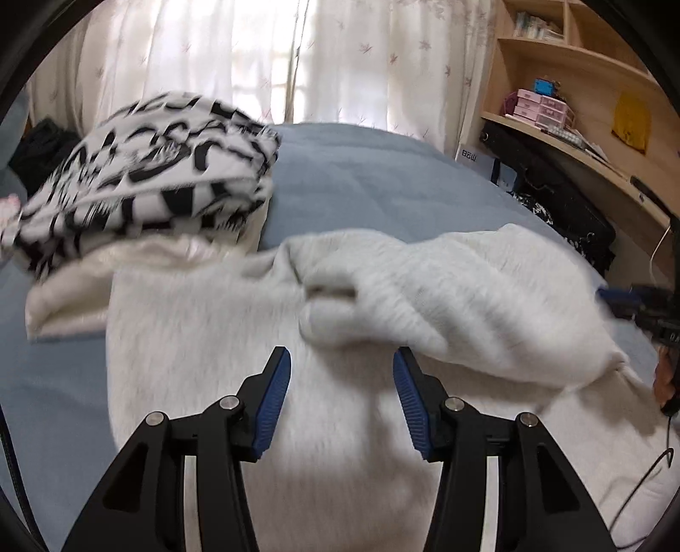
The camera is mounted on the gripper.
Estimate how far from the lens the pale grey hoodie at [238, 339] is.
I'd estimate 16.2 cm.
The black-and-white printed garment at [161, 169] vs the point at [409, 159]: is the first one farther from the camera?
No.
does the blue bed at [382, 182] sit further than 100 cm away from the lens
No.
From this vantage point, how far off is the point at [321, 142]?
It's roughly 70.6 cm from the lens.
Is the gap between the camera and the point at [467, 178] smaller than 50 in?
Yes.
